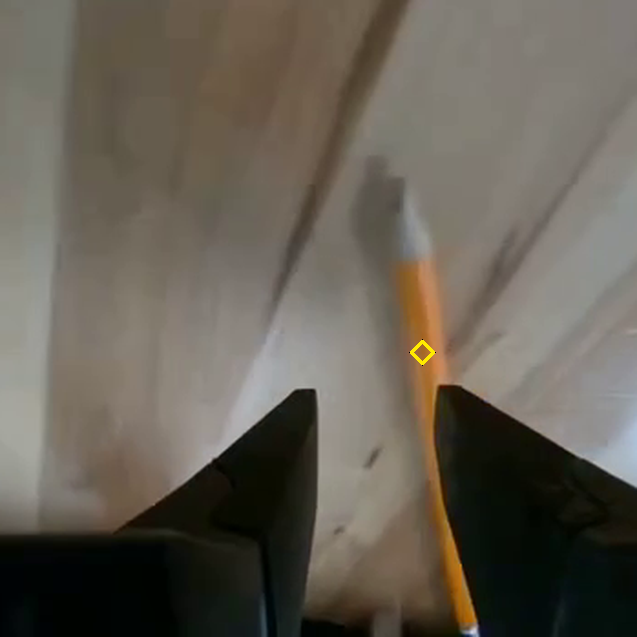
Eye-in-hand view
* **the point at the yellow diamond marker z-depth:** 12.0 centimetres
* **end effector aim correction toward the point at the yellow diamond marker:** 0.9 centimetres to the right and 0.5 centimetres up
